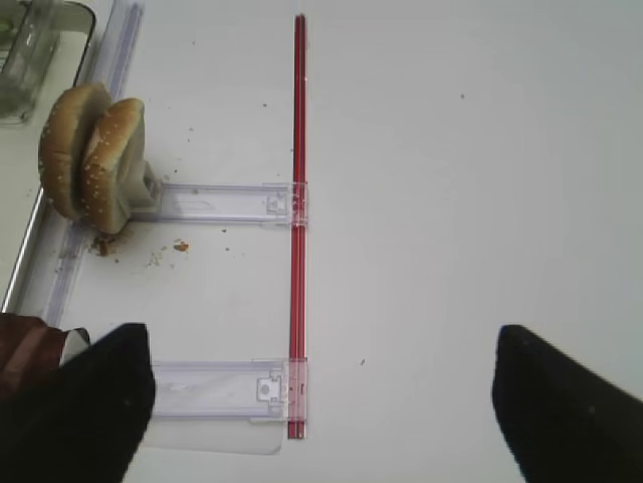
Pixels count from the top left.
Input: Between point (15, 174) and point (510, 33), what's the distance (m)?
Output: 0.479 metres
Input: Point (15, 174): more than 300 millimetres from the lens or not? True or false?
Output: true
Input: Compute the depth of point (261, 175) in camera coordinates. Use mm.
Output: 403 millimetres
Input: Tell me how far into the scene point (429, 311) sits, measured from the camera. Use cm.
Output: 35.3 centimetres
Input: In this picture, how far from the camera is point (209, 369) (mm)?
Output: 322 millimetres
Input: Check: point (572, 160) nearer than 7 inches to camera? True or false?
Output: false
